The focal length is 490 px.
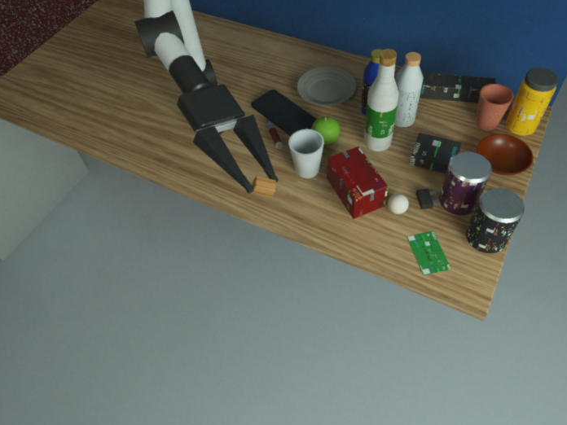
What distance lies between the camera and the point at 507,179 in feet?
3.30

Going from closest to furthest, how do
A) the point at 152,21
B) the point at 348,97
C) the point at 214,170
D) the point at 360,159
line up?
1. the point at 152,21
2. the point at 360,159
3. the point at 214,170
4. the point at 348,97

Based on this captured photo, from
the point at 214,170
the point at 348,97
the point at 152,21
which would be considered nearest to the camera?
the point at 152,21

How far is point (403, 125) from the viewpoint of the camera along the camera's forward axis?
1.10 metres

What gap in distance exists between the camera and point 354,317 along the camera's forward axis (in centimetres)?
180.6

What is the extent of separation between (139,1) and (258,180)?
1.04 m

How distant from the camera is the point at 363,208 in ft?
3.14

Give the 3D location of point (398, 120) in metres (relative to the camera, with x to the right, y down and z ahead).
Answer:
(0.256, -0.204, 1.097)

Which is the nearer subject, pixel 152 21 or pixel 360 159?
pixel 152 21

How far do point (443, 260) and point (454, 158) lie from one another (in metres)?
0.19

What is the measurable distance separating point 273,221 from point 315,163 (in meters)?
0.15

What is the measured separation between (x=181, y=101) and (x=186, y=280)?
1291mm

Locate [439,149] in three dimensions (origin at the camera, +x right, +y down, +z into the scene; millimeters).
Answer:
(324, -131, 1026)

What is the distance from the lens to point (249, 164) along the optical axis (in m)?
1.07

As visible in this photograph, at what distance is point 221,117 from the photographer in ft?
2.45

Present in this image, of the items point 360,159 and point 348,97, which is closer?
point 360,159

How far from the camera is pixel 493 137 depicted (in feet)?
3.41

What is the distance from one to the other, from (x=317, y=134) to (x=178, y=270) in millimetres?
1149

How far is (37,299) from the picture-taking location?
1.94m

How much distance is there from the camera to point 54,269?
2006mm

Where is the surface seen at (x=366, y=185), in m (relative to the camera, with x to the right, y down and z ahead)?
(0.157, -0.052, 0.937)

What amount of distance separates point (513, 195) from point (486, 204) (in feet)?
0.17
